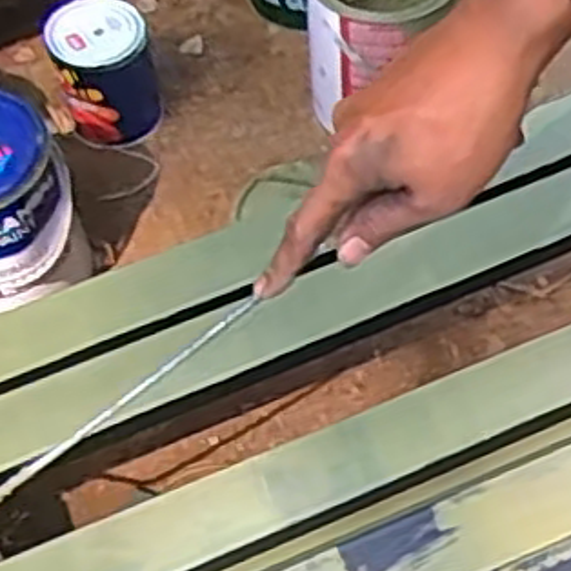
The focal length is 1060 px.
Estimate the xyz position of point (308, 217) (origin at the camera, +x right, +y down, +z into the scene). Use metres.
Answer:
(0.011, -0.033, 0.524)

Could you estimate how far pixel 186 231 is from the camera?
3.864ft

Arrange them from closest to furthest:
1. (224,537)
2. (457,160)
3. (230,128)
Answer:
(457,160), (224,537), (230,128)

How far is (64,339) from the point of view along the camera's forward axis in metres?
0.797

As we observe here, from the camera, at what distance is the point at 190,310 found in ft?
2.642

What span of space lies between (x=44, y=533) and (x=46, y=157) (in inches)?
13.86

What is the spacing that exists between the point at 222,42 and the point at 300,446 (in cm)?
78.2

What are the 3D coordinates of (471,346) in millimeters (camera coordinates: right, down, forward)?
(191, 63, 1076)

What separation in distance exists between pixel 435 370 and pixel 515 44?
2.096 feet

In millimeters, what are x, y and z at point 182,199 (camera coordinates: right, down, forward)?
(-114, -96, 1213)

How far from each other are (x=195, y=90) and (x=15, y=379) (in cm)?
62.7

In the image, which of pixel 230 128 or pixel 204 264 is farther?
pixel 230 128

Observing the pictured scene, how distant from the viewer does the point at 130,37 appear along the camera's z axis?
1183 millimetres

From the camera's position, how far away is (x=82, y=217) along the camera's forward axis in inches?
47.26

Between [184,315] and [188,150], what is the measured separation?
19.29 inches

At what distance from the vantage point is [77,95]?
47.58 inches

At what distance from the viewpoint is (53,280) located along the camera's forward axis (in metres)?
1.097

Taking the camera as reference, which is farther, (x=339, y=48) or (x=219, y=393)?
(x=339, y=48)

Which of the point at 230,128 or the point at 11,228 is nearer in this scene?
the point at 11,228

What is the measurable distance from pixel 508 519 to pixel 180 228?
1.972 feet

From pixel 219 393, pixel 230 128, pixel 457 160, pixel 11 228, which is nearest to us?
pixel 457 160

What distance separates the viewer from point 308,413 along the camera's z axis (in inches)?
41.64

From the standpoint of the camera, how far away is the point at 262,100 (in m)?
1.298
